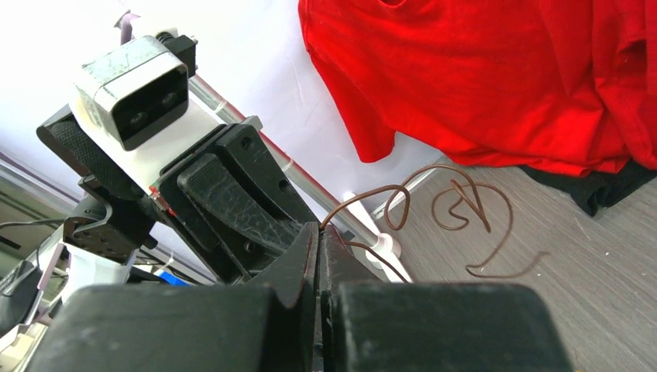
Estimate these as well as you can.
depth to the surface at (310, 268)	9 centimetres
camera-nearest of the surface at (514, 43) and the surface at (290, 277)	the surface at (290, 277)
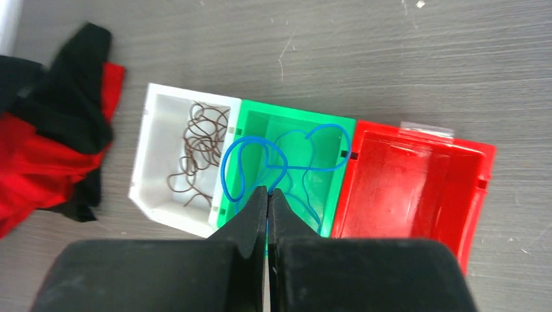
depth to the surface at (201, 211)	39 centimetres
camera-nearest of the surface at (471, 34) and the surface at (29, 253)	the surface at (471, 34)
